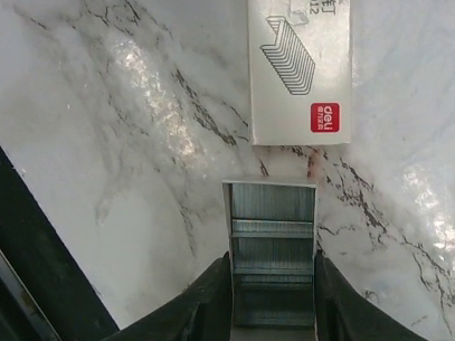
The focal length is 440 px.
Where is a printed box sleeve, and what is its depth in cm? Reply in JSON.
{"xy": [301, 47], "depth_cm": 12.6}
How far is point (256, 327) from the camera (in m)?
0.146
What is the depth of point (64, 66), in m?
0.144
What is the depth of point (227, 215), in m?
0.138
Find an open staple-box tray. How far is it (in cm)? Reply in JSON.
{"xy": [272, 270], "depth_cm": 14.3}
